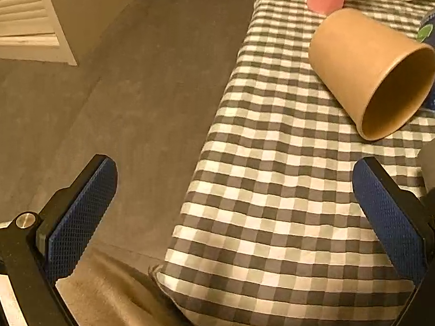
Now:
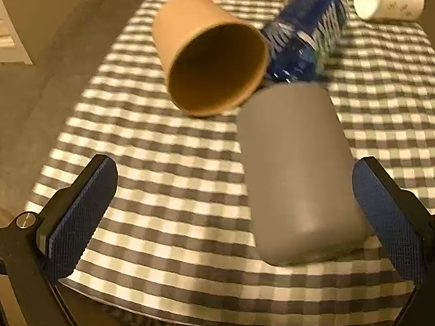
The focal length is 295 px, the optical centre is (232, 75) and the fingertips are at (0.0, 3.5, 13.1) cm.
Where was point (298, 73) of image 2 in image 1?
out of view
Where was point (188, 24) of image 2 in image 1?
[376, 45]
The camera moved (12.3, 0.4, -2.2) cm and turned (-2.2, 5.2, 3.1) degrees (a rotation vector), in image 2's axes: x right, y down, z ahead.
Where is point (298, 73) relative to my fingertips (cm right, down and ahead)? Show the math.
In image 1: out of view, so can't triangulate
Depth by eye ≈ 26.2 cm
Right of the camera = (x − centre x) × depth ÷ focal length = (298 − 232) × 26.2 ÷ 295 = 5.9 cm
Down from the camera = (y − centre y) × depth ÷ focal length = (73 − 75) × 26.2 ÷ 295 = -0.2 cm
Offset = (right, down, depth) − fingertips = (5.9, -0.2, 26.2) − (0.0, 3.5, 13.1) = (5.9, -3.7, 13.1) cm
Between the fingers? no
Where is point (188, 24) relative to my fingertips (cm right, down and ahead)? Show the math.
In image 1: (376, 45)
Lens distortion: too large to triangulate
Depth by eye ≈ 22.0 cm
Right of the camera ≈ -3.4 cm
Down from the camera ≈ -3.9 cm
Offset = (right, down, depth) − fingertips = (-3.4, -3.9, 22.0) − (0.0, 3.5, 13.1) = (-3.4, -7.4, 8.9) cm
Between the fingers? no
